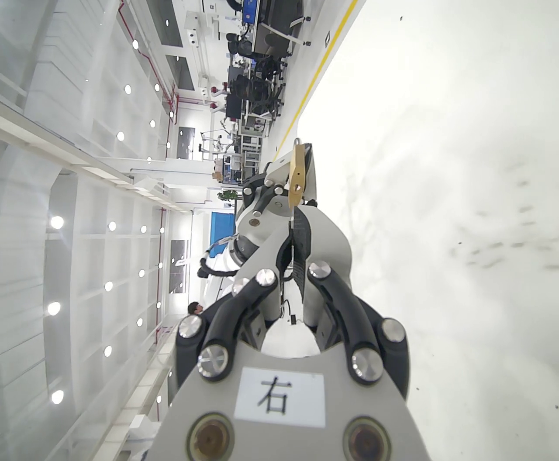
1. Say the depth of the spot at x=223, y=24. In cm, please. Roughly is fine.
324 centimetres
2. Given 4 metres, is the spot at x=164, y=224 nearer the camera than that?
No
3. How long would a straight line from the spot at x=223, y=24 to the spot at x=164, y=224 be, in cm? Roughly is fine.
459 centimetres
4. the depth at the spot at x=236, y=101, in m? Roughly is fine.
4.14 metres
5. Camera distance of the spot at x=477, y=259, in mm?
156 millimetres
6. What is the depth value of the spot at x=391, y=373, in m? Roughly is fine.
0.06 metres
